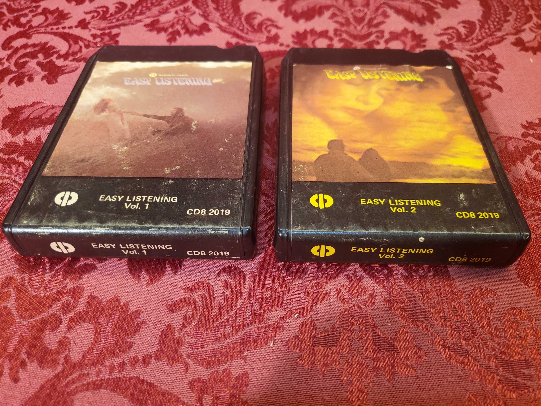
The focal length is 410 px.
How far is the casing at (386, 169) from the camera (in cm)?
21.2
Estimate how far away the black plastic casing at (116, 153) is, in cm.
21.3
